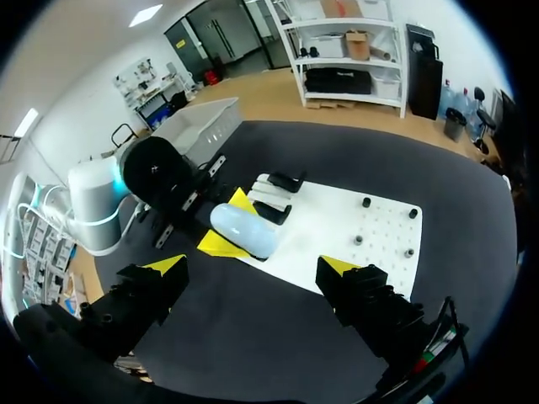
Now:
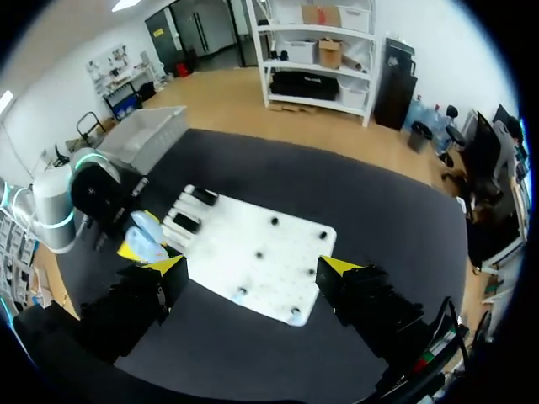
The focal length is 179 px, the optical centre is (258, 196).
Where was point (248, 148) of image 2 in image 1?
[317, 134]
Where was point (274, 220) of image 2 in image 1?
[367, 201]
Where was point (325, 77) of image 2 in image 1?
[356, 70]
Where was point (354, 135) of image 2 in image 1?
[396, 125]
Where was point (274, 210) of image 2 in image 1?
[359, 192]
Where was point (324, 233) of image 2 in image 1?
[415, 210]
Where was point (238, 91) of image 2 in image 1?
[273, 92]
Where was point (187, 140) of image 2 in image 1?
[243, 131]
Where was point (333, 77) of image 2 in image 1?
[365, 70]
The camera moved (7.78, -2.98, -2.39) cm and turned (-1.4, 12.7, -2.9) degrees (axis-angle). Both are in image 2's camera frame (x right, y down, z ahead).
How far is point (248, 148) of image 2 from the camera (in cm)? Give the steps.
In image 1: (317, 134)
Lens distortion: too large to triangulate
Depth by eye ≈ 40.1 cm
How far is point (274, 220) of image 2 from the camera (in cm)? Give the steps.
In image 1: (367, 201)
Lens distortion: too large to triangulate
Depth by eye ≈ 27.9 cm
